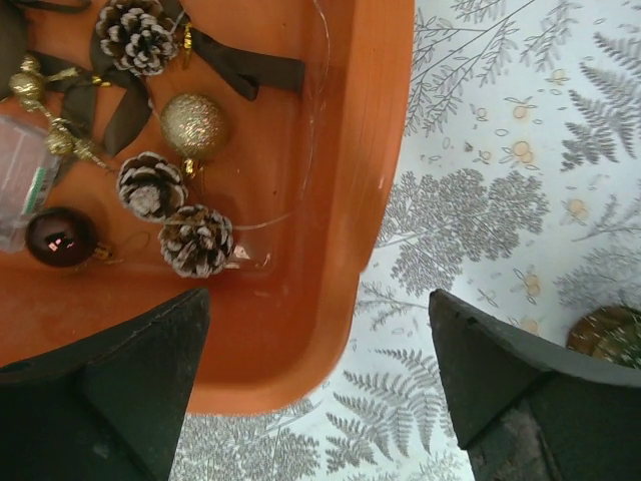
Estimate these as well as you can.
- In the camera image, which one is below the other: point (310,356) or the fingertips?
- point (310,356)
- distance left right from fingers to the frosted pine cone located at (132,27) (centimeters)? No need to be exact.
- left 10 centimeters
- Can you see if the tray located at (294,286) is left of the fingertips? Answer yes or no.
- yes
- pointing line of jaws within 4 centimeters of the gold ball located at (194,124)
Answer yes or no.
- no
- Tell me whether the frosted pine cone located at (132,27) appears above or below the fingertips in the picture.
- above
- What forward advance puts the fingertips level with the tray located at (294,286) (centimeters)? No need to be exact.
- 4 centimeters
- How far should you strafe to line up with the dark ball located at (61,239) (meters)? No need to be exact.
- left 0.15 meters
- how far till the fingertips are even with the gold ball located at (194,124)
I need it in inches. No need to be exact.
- 4 inches
